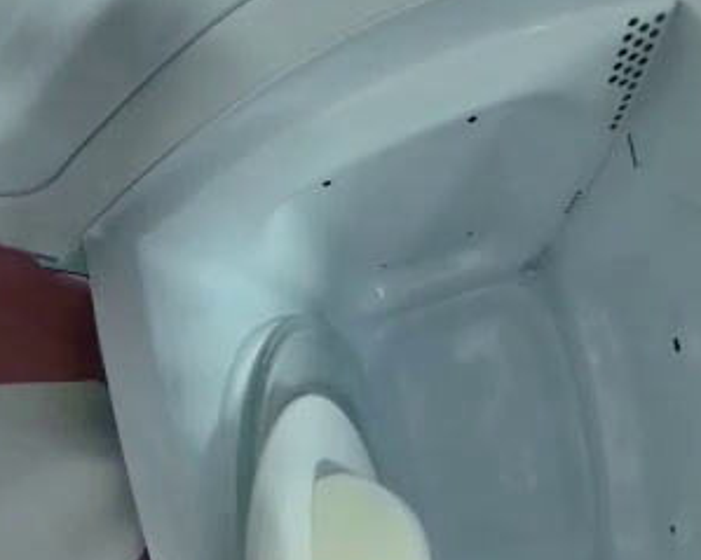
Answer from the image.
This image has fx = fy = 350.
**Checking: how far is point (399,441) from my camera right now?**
30.9 centimetres

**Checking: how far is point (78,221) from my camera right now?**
9.6 centimetres

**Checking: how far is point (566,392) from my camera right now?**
28.2 centimetres

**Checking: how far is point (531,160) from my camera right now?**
18.1 centimetres

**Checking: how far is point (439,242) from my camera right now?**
26.8 centimetres

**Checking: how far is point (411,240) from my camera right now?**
25.1 centimetres

